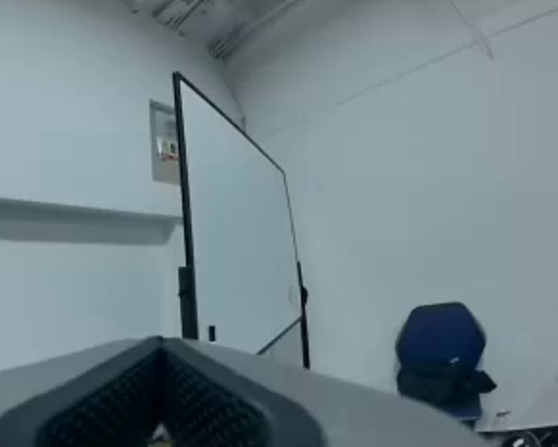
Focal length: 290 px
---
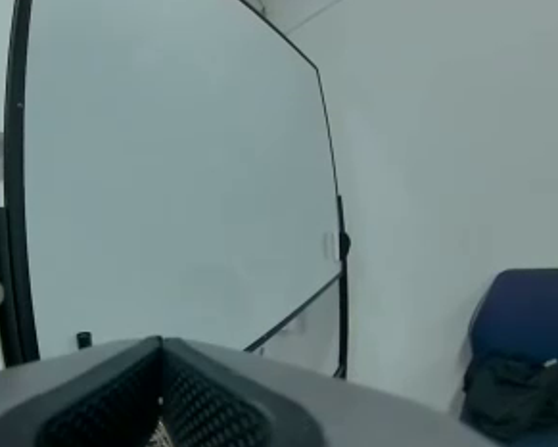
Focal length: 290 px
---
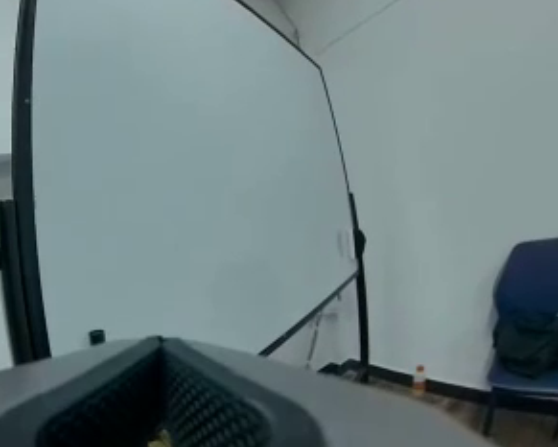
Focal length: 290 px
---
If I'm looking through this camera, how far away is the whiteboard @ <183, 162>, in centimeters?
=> Its depth is about 44 cm.
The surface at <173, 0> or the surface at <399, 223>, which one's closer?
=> The surface at <173, 0> is closer to the camera.
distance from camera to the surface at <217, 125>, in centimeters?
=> The surface at <217, 125> sits about 53 cm away.
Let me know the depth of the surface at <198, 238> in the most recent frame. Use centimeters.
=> About 45 cm from the camera.
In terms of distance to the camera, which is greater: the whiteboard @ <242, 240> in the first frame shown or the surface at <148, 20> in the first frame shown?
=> Farther: the surface at <148, 20> in the first frame shown
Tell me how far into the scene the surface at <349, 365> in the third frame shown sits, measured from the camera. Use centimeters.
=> It's about 203 cm away.
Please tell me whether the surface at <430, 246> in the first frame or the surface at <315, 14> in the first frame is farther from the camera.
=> The surface at <315, 14> in the first frame is further.
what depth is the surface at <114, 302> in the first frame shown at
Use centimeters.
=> About 128 cm from the camera.
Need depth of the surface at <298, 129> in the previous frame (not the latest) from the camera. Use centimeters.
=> I'd say 98 cm.
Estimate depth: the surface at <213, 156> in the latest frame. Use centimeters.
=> It's roughly 51 cm from the lens.
